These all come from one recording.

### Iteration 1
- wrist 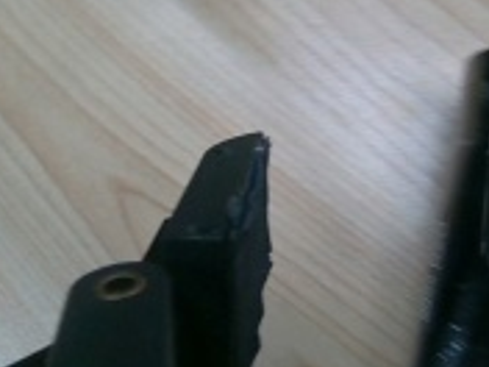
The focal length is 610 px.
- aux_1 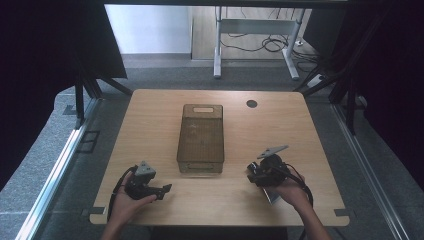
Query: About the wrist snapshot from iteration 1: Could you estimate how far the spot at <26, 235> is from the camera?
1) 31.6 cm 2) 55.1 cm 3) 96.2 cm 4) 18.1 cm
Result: 4

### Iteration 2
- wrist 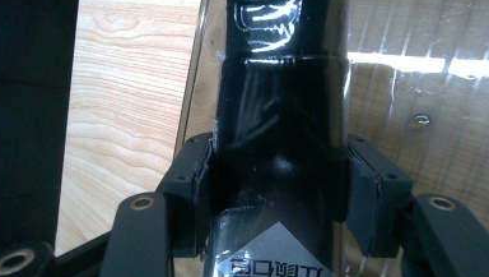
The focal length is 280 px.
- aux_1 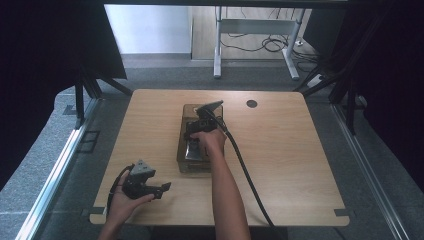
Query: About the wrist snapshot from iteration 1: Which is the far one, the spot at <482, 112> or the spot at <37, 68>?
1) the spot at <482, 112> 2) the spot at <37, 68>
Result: 2
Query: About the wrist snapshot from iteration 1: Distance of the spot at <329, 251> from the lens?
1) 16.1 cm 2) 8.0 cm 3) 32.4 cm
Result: 1
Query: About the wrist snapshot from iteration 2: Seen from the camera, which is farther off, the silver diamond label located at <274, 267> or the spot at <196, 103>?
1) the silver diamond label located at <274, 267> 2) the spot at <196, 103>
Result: 2
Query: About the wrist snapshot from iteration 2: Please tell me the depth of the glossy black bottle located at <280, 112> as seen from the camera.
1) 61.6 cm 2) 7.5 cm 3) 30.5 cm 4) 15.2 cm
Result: 2
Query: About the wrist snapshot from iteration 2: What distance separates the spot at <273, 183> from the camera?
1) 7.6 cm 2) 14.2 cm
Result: 1
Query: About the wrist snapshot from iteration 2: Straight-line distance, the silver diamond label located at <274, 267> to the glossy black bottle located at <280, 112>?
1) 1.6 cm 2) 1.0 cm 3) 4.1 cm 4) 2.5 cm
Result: 3
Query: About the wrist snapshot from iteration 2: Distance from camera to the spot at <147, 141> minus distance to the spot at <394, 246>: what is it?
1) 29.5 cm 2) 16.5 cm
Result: 2
